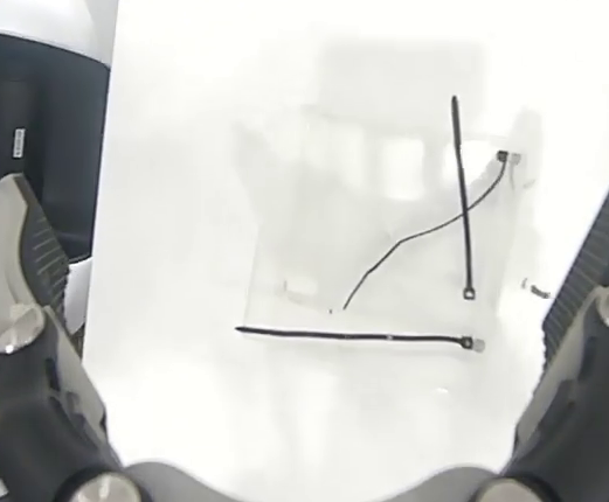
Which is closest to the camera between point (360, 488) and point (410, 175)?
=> Point (410, 175)
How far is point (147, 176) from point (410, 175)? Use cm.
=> About 12 cm
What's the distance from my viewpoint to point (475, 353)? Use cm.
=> About 24 cm
